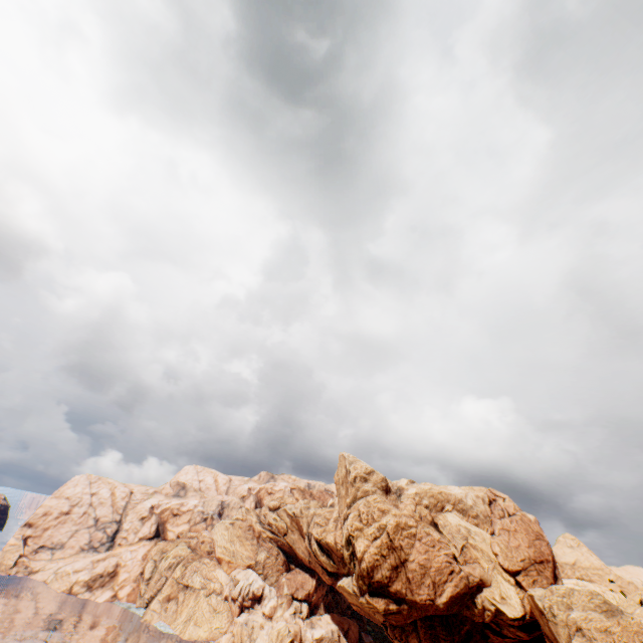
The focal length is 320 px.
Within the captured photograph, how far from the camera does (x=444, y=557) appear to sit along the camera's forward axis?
57812 mm

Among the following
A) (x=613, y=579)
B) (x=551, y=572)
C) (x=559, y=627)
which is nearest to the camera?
(x=559, y=627)

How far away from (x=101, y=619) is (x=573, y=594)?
9817cm

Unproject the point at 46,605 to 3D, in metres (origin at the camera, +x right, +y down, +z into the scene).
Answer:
(-65.44, 67.59, 76.56)

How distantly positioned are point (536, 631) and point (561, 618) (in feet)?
57.2

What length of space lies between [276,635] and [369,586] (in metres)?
30.0

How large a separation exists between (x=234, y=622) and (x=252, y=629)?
6.43 meters

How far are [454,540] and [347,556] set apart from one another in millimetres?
21335

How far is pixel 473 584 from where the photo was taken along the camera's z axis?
56594mm

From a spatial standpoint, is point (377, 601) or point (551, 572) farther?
point (551, 572)

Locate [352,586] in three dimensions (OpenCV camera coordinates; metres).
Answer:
(7.04, 60.83, 73.88)

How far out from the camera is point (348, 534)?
64.5 meters

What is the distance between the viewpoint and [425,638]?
193ft

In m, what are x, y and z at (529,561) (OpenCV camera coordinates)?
(39.76, 45.70, 61.31)

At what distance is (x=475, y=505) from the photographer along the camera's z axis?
246 ft

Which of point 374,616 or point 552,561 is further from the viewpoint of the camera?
point 374,616

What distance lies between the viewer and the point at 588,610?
45594 mm

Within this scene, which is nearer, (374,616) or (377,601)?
(377,601)

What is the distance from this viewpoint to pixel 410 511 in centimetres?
6706

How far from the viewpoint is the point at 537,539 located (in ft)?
211

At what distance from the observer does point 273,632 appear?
235 ft

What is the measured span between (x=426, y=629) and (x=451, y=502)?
2288 cm

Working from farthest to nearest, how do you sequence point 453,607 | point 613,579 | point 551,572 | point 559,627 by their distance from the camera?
point 613,579
point 551,572
point 453,607
point 559,627
